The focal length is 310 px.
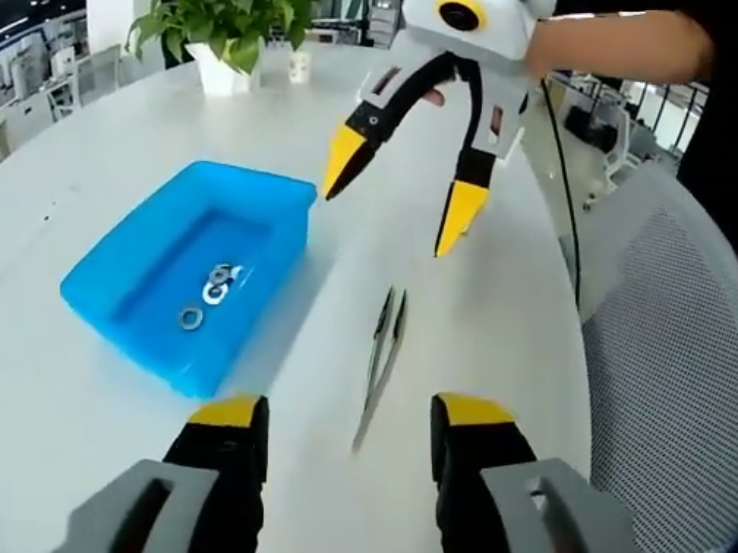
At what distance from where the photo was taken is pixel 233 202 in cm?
24.4

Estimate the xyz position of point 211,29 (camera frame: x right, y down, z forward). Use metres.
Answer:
(-0.255, -0.408, 0.340)

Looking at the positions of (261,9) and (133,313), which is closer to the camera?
(133,313)

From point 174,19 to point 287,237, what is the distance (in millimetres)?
529

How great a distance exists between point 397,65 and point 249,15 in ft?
1.401

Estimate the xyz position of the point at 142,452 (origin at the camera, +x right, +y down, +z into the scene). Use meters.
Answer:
(-0.125, 0.104, 0.119)

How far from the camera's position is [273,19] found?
411 millimetres

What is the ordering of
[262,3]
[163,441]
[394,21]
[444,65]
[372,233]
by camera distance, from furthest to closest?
[394,21], [262,3], [372,233], [444,65], [163,441]

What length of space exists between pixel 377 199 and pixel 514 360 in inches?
7.97

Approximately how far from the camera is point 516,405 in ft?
0.586

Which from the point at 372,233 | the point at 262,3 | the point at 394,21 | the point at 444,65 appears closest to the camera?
the point at 444,65

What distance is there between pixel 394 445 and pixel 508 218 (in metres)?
0.275

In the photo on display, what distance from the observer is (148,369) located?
0.111 metres

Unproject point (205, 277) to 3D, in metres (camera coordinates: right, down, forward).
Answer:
(-0.122, 0.002, 0.210)

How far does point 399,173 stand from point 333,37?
280.3 centimetres

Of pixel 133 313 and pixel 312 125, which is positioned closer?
pixel 133 313

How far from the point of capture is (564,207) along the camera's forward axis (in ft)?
6.778

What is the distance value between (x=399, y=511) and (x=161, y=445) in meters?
0.135

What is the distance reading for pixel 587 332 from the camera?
256 millimetres

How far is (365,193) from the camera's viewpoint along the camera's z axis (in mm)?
314

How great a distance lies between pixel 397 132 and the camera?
1.468ft

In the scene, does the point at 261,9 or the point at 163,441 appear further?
the point at 261,9

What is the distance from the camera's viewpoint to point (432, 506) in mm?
132
